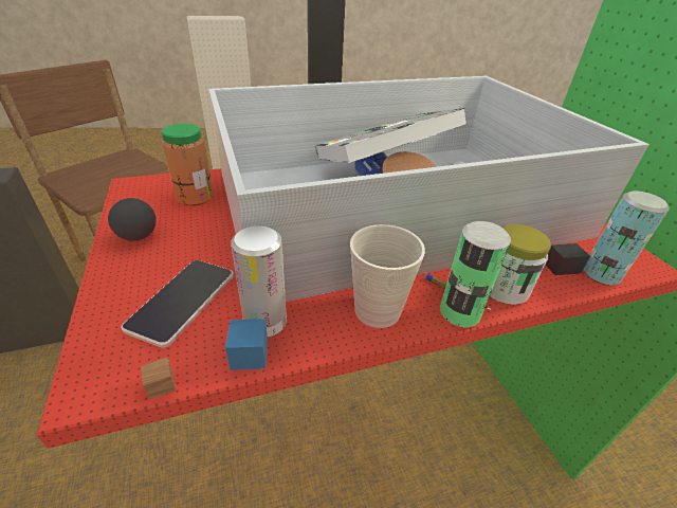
* **the cup seen at (383, 284) z-depth:** 43.2 centimeters
* **closer: the can seen at (625, 236) or the book seen at (389, 135):** the can
* **range to the block seen at (566, 259):** 57.2 centimeters
* **estimated depth of pixel (287, 168):** 83.1 centimeters
* **pixel (209, 141) minus pixel (49, 257) depth:** 95.0 centimeters
* **viewer distance to pixel (200, 187):** 68.3 centimeters
